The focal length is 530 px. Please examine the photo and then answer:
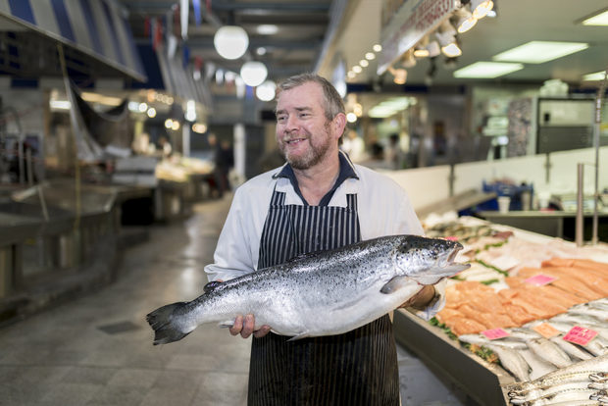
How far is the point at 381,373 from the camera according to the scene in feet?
7.45

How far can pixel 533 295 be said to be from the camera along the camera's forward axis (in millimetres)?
3768

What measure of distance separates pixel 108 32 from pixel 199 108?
8782 millimetres

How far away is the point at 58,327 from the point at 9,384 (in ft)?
5.04

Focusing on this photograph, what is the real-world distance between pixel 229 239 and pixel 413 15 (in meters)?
3.54

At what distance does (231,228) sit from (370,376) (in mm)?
876

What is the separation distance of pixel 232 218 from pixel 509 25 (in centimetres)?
612

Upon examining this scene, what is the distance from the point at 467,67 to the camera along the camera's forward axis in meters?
10.4

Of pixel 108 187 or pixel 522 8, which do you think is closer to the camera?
pixel 522 8

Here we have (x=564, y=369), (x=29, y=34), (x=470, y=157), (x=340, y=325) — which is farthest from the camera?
(x=470, y=157)

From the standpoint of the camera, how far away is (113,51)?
34.1ft

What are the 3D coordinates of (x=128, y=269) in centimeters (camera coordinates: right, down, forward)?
(-290, 110, 872)

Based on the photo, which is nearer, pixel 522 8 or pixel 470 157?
pixel 522 8

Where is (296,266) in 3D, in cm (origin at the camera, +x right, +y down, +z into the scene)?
(-3, 25, 204)

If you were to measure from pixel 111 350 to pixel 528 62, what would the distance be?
27.7 feet

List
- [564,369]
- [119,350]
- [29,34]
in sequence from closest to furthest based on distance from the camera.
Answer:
[564,369], [119,350], [29,34]

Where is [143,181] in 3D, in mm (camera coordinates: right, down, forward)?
(-4082, -537, 13383)

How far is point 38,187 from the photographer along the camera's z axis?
7855mm

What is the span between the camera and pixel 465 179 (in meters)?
8.38

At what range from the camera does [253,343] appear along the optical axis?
2.41 meters

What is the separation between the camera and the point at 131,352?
4.99 m

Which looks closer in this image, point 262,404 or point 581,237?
point 262,404

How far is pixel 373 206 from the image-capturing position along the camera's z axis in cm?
228
